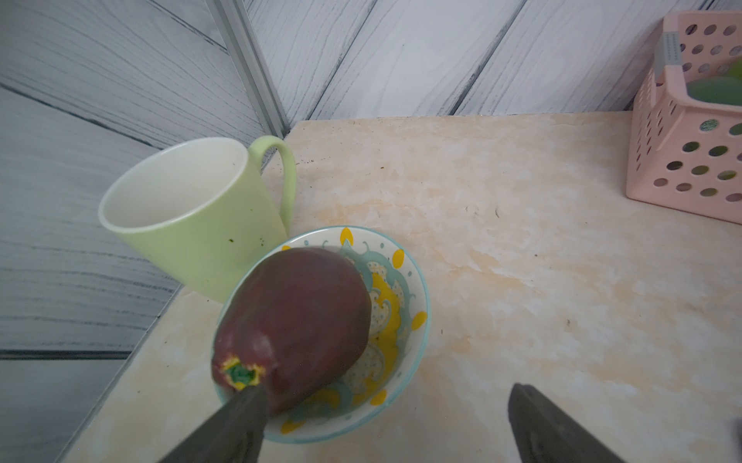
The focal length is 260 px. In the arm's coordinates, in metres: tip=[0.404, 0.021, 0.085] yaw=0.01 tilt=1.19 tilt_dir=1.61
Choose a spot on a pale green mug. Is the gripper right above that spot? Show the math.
Pale green mug: pixel (220, 205)
Where the gripper would land: (382, 403)
Offset right in the image ≈ -0.075 m
Offset up in the image ≈ 0.072 m
Image right, in the arm's axes = (cos(yaw), sin(yaw)) = (cos(0.01), sin(0.01)) = (1.000, 0.010)
Image up, in the arm's axes = (-sin(yaw), cos(yaw)) = (-0.010, 1.000)
Move = offset right × image right + offset up × image up = -0.075 × (1.000, 0.010) + 0.072 × (-0.010, 1.000) = (-0.076, 0.071) m
Goal = tip + move = (0.404, 0.021) + (-0.076, 0.071) = (0.328, 0.092) m
Distance to move = √((-0.076)² + 0.071²) = 0.104 m
Lined up (within 0.02 m)? 0.104 ≥ 0.02, so no
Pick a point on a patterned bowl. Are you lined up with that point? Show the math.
Patterned bowl: pixel (400, 348)
Where the gripper would land: (382, 403)
Offset right in the image ≈ 0.010 m
Offset up in the image ≈ 0.030 m
Image right, in the arm's axes = (cos(yaw), sin(yaw)) = (cos(0.01), sin(0.01)) = (1.000, 0.010)
Image up, in the arm's axes = (-sin(yaw), cos(yaw)) = (-0.010, 1.000)
Move = offset right × image right + offset up × image up = 0.010 × (1.000, 0.010) + 0.030 × (-0.010, 1.000) = (0.010, 0.030) m
Goal = tip + move = (0.404, 0.021) + (0.010, 0.030) = (0.414, 0.051) m
Distance to move = √(0.010² + 0.030²) = 0.032 m
Lined up (within 0.02 m)? 0.032 ≥ 0.02, so no
